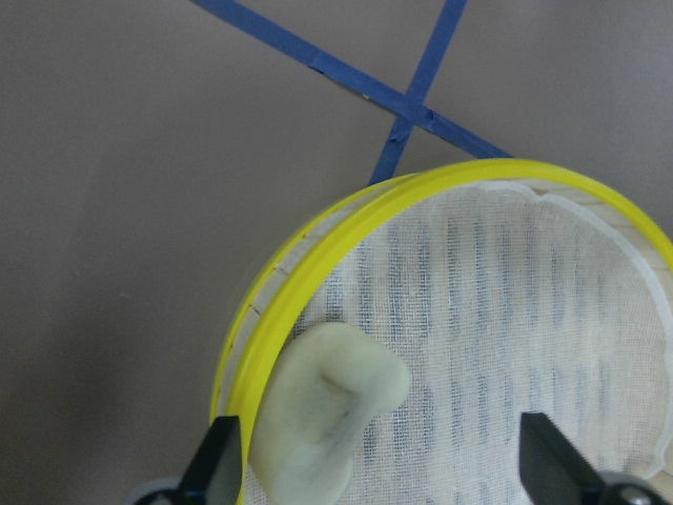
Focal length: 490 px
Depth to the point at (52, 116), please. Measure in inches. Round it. 7
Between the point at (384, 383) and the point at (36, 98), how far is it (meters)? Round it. 0.17
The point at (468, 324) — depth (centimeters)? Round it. 22
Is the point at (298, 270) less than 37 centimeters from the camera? Yes
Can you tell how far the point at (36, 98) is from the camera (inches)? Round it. 7
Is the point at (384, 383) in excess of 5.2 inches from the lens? Yes
